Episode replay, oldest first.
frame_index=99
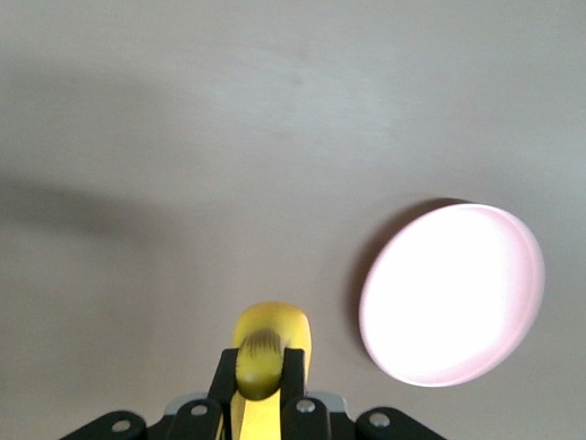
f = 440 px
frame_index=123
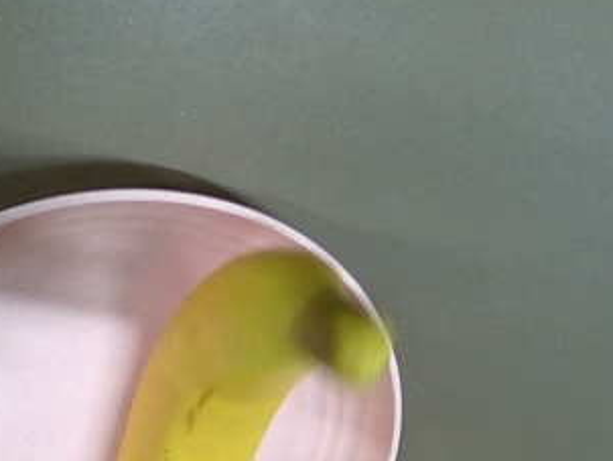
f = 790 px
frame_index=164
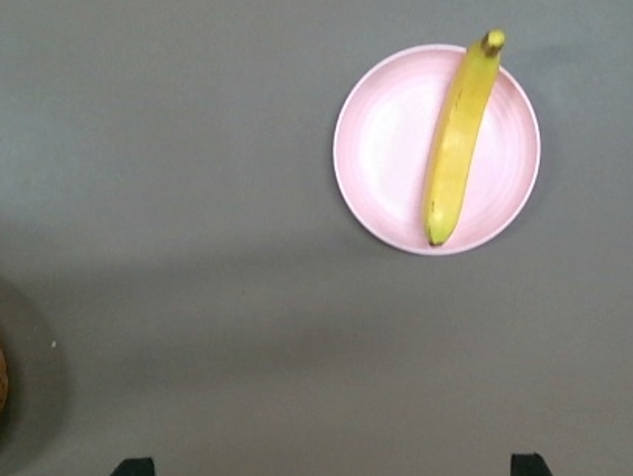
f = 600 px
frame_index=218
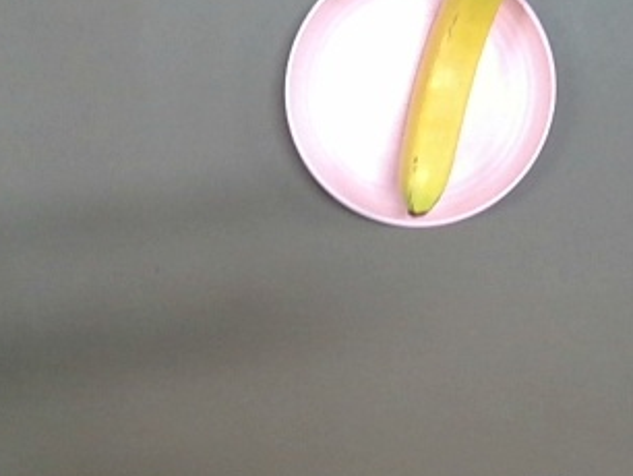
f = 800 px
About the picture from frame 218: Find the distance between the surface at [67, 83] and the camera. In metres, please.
0.598
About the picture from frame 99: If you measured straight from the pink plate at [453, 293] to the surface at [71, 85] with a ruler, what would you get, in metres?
0.390
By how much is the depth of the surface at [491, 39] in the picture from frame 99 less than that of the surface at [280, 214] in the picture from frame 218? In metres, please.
0.224
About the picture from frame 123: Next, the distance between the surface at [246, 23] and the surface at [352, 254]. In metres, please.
0.086
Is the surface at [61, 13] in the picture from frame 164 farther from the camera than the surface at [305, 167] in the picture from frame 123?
yes
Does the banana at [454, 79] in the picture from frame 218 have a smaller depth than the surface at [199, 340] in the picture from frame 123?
no
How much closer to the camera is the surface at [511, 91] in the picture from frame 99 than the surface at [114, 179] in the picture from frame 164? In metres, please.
0.220
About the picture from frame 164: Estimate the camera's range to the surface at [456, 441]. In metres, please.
0.626
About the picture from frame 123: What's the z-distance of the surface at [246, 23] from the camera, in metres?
0.227
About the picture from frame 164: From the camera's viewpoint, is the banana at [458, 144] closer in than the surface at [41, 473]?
yes
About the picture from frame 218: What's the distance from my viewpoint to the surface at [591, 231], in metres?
0.614
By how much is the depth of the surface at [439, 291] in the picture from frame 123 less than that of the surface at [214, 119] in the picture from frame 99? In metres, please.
0.066
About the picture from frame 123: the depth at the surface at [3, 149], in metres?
0.214
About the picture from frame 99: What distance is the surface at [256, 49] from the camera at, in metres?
0.347
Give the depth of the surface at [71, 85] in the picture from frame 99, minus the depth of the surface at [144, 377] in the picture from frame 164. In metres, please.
-0.333
